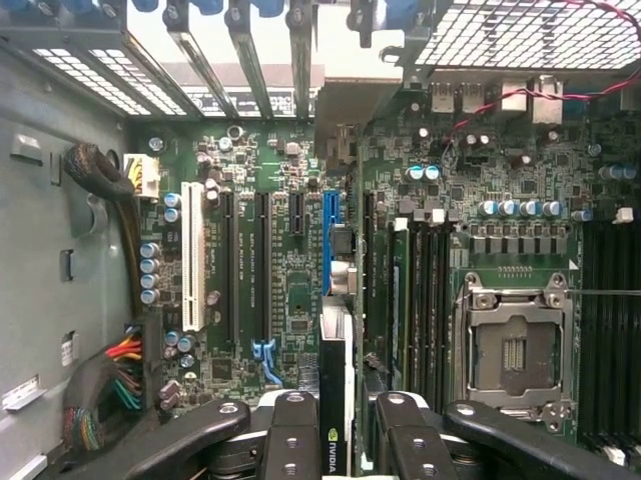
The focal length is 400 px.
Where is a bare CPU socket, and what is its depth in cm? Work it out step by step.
Pixel: (513, 350)
Edge pixels: (513, 289), (513, 409)
Size in the image = 409 - 289 = 120 px
Real size ~ 7.6 cm
Depth = focal length * real size / size in the image = 400 * 7.6 / 120 = 25.3 cm
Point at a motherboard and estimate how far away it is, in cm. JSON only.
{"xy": [280, 290], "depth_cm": 24.1}
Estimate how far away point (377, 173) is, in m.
0.24
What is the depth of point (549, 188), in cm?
24.5
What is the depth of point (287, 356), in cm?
24.2
